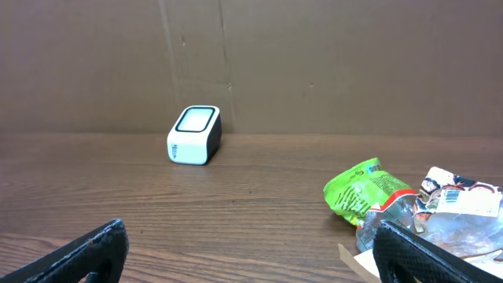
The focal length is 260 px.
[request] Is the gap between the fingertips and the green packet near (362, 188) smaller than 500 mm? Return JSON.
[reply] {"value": true}
